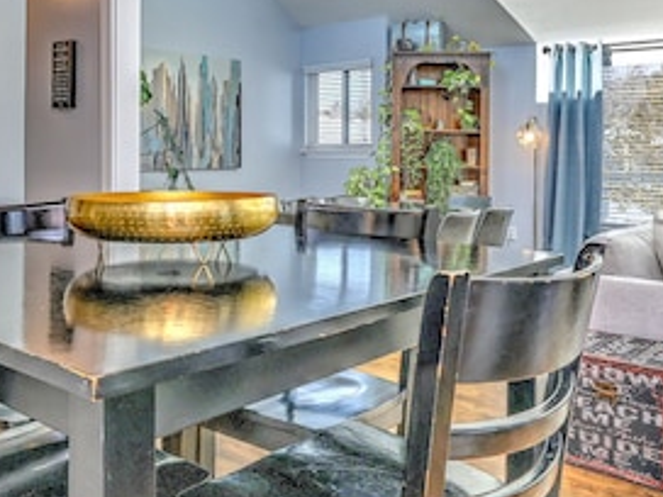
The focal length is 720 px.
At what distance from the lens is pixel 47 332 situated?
33.8 inches

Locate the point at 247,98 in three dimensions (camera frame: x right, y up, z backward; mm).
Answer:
(-720, 1301, -6139)

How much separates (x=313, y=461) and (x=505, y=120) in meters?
5.44

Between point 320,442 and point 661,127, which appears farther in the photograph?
point 661,127

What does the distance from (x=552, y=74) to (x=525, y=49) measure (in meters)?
0.33

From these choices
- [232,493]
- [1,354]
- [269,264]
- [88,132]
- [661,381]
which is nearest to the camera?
[1,354]

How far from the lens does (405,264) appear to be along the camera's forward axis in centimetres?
141

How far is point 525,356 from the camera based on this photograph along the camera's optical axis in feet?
2.75

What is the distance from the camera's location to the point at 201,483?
44.8 inches

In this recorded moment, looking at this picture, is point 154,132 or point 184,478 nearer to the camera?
point 184,478

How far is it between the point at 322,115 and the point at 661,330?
13.9ft

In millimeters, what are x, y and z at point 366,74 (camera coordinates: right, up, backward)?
(309, 1527, -6184)

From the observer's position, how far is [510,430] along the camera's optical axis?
0.87m

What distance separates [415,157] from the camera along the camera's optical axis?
5791mm

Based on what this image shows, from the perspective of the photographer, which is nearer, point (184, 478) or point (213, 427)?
point (184, 478)

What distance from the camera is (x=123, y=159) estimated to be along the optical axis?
365cm

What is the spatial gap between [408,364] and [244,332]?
3.27 feet

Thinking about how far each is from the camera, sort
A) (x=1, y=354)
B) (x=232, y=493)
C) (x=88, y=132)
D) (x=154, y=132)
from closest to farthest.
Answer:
(x=1, y=354)
(x=232, y=493)
(x=88, y=132)
(x=154, y=132)

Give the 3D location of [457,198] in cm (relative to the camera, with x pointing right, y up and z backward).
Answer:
(94, 39, -541)

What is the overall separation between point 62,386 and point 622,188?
581 cm

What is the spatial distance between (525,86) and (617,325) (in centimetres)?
358

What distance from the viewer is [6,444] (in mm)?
1232

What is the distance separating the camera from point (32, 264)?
4.71ft
